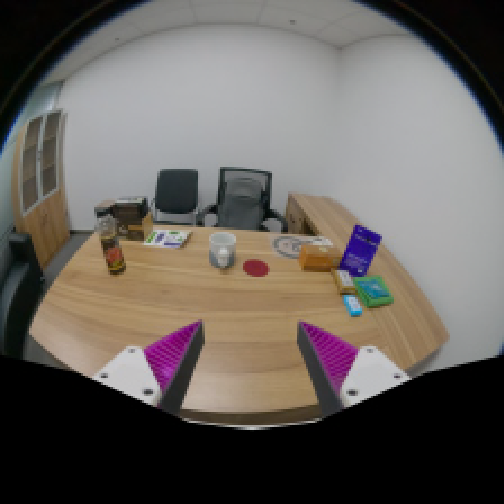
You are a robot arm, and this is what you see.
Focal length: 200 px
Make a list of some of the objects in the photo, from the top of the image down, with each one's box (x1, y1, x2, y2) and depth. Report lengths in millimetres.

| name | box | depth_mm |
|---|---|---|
| black office chair | [198, 166, 288, 232] | 1397 |
| black office chair | [151, 169, 198, 225] | 1560 |
| black and brown box | [112, 196, 153, 241] | 659 |
| black and brown box | [94, 200, 115, 216] | 637 |
| plastic drink bottle | [97, 209, 126, 274] | 455 |
| small blue packet | [340, 225, 382, 277] | 673 |
| white booklet | [144, 230, 191, 248] | 763 |
| white and gray mug | [209, 232, 236, 268] | 697 |
| orange box | [299, 243, 342, 272] | 676 |
| red round coaster | [243, 259, 270, 277] | 695 |
| small brown packet | [331, 268, 358, 295] | 621 |
| green packet | [353, 274, 394, 308] | 643 |
| small blue packet | [360, 279, 389, 299] | 621 |
| small blue packet | [342, 295, 362, 317] | 560 |

